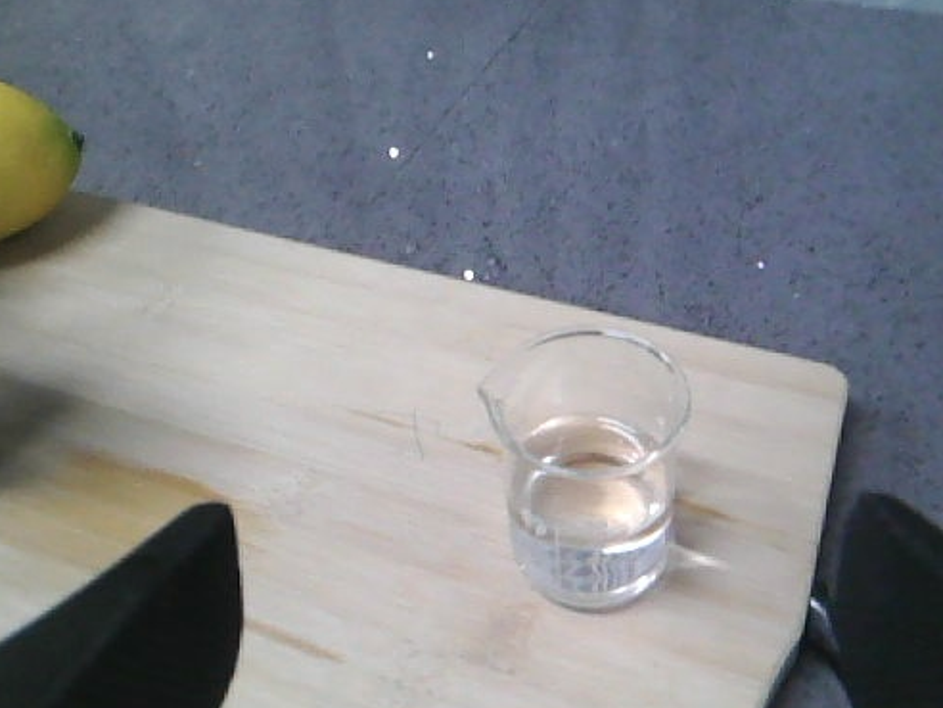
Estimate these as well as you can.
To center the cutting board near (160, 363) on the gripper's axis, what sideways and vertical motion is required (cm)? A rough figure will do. left by 13, down by 6
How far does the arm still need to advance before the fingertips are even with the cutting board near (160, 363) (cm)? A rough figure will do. 20
